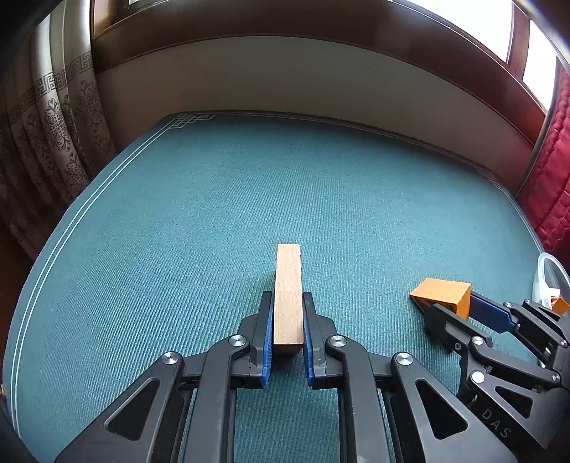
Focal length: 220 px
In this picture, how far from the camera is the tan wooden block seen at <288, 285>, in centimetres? 10.7 centimetres.
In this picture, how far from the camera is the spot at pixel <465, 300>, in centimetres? 11.0 centimetres.
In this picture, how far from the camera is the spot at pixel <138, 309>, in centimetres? 12.1 centimetres.
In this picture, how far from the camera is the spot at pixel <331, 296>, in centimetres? 14.0 centimetres.
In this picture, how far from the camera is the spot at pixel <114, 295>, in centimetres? 12.3 centimetres.
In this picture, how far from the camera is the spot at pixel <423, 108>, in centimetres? 30.1 centimetres.
